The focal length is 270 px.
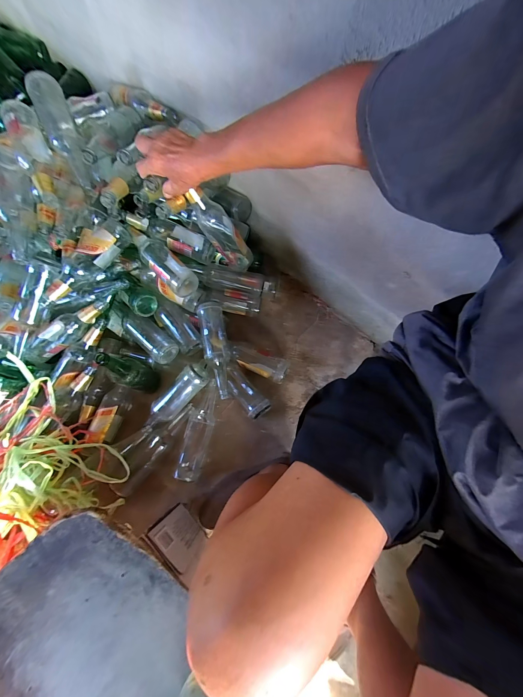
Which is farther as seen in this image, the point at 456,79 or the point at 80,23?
the point at 80,23

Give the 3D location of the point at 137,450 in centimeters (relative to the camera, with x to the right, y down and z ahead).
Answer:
(-32.3, 26.4, 68.8)

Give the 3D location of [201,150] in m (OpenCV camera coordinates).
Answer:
(-0.096, -0.317, 0.424)

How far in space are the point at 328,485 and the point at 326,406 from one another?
11.3 cm

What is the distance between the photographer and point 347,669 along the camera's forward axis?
0.60m

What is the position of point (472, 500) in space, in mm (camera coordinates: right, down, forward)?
(215, 154, 270)

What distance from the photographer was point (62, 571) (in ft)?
1.49

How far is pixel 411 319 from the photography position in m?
0.39

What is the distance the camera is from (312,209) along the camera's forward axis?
606mm

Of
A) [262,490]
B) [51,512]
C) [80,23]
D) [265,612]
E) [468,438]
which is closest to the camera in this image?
[265,612]

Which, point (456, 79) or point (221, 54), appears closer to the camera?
point (456, 79)

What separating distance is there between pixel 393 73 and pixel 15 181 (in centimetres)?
85.7

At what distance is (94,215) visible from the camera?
69.3 centimetres

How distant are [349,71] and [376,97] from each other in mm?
70

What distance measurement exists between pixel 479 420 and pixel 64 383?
2.876 feet

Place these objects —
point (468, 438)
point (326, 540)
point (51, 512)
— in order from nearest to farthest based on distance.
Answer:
point (326, 540)
point (468, 438)
point (51, 512)

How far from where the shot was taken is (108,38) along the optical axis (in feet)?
2.20

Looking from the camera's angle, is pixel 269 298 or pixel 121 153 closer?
pixel 121 153

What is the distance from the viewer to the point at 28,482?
20.51 inches

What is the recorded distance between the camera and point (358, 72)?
26.9 cm

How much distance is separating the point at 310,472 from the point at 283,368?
48.1 centimetres

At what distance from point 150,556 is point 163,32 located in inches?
39.76

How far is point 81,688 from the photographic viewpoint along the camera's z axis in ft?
1.35
